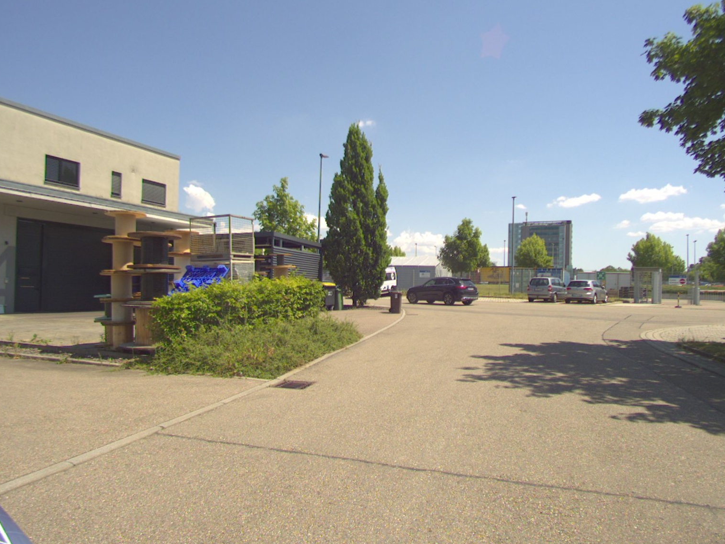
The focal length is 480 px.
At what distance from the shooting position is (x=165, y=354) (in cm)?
812

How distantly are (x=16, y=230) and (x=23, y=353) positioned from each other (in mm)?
14370

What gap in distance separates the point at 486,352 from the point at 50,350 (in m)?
9.14

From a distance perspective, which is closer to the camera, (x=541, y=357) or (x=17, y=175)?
(x=541, y=357)

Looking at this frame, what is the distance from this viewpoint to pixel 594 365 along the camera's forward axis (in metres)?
8.12

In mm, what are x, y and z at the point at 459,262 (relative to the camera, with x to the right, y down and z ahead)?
(7394, -658, 36003)

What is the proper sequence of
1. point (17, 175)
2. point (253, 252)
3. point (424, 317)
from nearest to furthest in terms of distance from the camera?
point (253, 252), point (424, 317), point (17, 175)

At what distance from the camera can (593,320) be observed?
1783 cm

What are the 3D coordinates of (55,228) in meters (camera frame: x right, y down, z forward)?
(-14.77, -2.02, 23.09)

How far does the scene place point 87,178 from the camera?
24.2 metres

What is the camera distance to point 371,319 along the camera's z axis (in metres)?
18.3

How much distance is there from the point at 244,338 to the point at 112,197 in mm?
20933

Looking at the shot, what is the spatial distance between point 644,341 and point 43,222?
24.6 meters

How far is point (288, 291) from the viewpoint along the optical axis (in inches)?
440

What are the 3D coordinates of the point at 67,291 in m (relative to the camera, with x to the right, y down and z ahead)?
(-14.56, 0.93, 23.69)

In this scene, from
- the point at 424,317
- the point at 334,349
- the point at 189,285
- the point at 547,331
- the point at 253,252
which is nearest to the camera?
the point at 189,285

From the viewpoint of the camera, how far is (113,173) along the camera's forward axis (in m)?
25.5

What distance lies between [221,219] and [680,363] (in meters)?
9.44

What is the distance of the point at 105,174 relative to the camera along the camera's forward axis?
25.0m

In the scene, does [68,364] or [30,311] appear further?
[30,311]

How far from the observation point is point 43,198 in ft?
63.8

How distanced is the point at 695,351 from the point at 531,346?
3062 millimetres

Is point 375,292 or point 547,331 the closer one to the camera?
point 547,331
